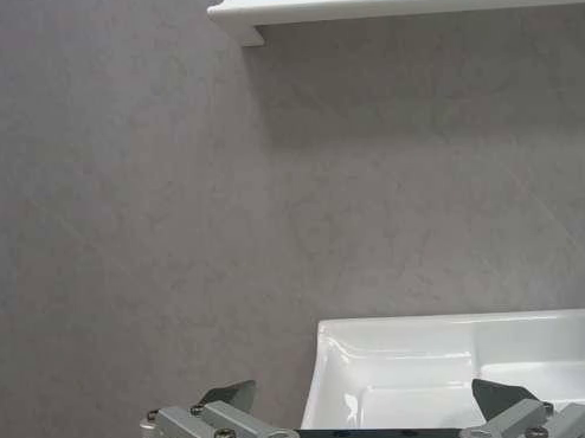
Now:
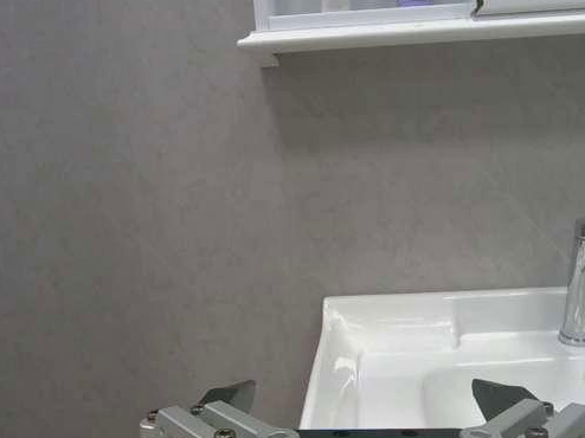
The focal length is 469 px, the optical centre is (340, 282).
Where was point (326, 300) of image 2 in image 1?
[321, 323]
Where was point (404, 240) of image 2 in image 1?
[414, 254]
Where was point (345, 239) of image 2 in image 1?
[343, 252]
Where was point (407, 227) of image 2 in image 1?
[418, 239]
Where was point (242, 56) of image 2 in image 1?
[219, 33]
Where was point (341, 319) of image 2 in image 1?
[339, 346]
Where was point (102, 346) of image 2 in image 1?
[62, 374]
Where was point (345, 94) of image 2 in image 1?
[343, 79]
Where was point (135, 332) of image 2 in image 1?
[100, 359]
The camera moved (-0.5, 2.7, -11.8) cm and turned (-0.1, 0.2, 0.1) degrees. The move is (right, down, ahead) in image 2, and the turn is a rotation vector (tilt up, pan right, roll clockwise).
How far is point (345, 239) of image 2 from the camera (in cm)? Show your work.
Same point in image 1: (343, 252)
Lens distortion: small
Without the rotation = (343, 252) rotated by (0.1, -0.2, -0.1) degrees = (341, 251)
Disparity in y = 251 − 239 = 12 px
Pixels from centre = 251 − 282 = -31 px
Depth = (focal length × move down − pixels from centre × move ahead) / disparity = (469 × 2.7 − (-31) × (-11.8)) / 12 = (1266.3 − 365.8) / 12 = 900.5 / 12 = 75.0 cm
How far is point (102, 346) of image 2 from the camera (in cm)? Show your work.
Same point in image 1: (62, 374)
Lens distortion: small
Without the rotation = (62, 374) rotated by (0.1, -0.2, -0.1) degrees = (60, 374)
Disparity in x = 60 − 102 = -42 px
Pixels from centre = 60 − 340 = -280 px
Depth = (focal length × move right − pixels from centre × move ahead) / disparity = (469 × (-0.5) − (-280) × (-11.8)) / (-42) = (-234.5 − 3304) / (-42) = -3538.5 / (-42) = 84.2 cm
